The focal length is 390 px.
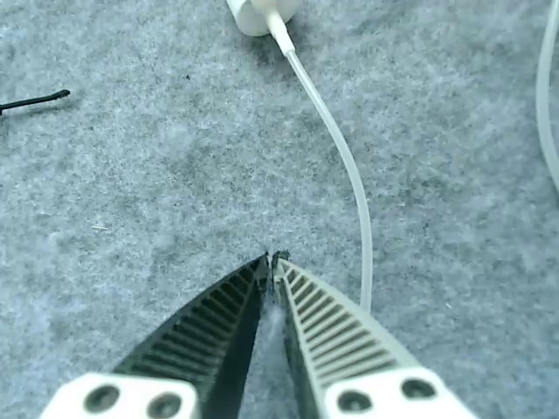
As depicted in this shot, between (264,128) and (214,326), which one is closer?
(214,326)

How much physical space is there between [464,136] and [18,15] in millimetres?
181

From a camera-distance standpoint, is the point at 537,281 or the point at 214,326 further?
the point at 537,281

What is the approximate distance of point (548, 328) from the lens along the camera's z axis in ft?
0.396

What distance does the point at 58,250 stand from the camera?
153 mm

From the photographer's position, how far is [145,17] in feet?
0.497

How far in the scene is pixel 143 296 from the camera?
14.5 cm

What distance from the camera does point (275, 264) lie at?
0.133 meters

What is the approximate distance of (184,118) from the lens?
0.480 feet

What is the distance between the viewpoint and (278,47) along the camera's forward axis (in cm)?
14.1

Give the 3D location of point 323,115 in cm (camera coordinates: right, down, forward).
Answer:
(1.6, -3.2, 13.7)

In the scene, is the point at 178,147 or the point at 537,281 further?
the point at 178,147

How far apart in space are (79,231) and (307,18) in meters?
0.116

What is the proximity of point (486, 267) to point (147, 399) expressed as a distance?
0.346ft

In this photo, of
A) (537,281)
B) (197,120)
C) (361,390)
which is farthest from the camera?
(197,120)

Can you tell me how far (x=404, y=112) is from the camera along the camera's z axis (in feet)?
0.433

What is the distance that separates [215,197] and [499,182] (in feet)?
0.310

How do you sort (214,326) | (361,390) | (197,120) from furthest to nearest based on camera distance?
(197,120)
(214,326)
(361,390)

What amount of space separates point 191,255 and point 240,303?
4.1 centimetres

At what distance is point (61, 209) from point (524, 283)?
6.49 inches

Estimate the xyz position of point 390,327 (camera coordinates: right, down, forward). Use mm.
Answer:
(37, 39, 129)

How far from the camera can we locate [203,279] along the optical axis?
14.2 cm

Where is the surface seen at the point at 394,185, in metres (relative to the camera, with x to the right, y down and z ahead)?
(0.038, -0.008, 0.131)
